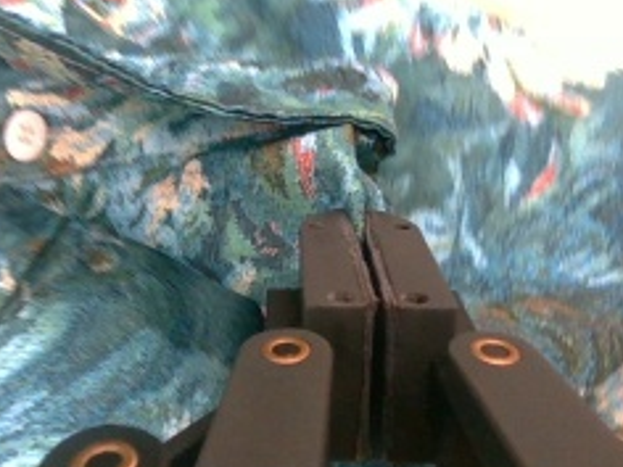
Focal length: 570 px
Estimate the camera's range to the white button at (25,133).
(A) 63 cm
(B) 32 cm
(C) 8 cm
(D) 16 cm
(D) 16 cm
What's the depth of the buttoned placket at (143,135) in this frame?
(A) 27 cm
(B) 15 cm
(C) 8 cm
(B) 15 cm
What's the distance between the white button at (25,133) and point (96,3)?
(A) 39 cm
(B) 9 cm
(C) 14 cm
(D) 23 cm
(B) 9 cm
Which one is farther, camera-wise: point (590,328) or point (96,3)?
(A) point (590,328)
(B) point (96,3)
(B) point (96,3)
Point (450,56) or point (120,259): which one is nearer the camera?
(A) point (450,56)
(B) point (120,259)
(B) point (120,259)
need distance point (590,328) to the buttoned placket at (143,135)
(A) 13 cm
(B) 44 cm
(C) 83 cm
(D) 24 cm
(A) 13 cm
